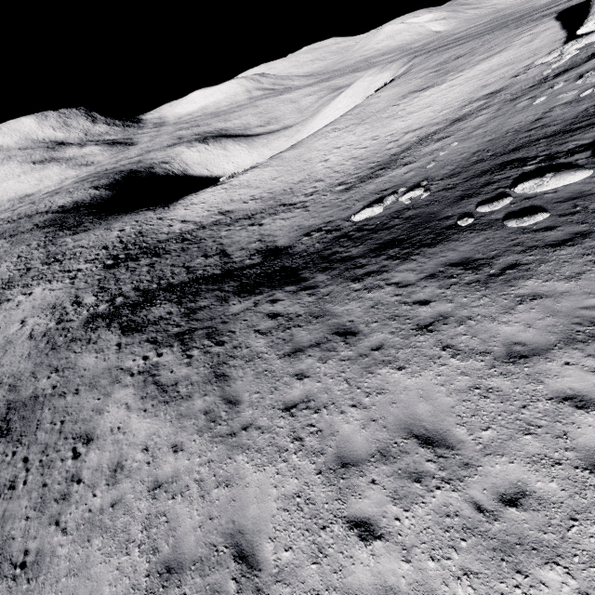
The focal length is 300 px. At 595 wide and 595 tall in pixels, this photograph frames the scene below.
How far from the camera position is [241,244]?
86.0ft

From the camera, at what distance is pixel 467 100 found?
2789 cm

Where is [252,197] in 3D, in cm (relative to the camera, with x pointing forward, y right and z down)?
(3897, -591, -1309)

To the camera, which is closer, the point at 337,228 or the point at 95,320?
the point at 337,228

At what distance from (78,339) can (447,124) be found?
1321 inches

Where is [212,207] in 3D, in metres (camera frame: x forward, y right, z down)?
(40.69, -11.63, -12.27)

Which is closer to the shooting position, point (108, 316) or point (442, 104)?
point (108, 316)

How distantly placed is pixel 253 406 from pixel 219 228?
28.2 metres

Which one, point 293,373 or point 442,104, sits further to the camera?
point 442,104

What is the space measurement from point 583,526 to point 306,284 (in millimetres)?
10959

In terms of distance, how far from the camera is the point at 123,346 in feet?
55.0

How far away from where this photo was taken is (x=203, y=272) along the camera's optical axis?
22.8 m

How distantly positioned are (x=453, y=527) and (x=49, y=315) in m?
31.7

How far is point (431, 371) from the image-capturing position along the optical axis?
6719mm

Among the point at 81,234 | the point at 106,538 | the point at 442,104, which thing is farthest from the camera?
the point at 81,234

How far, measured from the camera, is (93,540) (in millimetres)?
7516

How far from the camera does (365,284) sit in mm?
11055

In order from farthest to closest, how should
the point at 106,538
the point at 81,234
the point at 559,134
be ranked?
the point at 81,234 > the point at 559,134 > the point at 106,538

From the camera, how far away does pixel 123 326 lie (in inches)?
753

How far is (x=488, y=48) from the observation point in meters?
37.4

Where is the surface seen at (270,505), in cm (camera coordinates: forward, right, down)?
(618, -57, 431)

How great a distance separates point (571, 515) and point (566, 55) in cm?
3237

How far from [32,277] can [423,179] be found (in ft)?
146
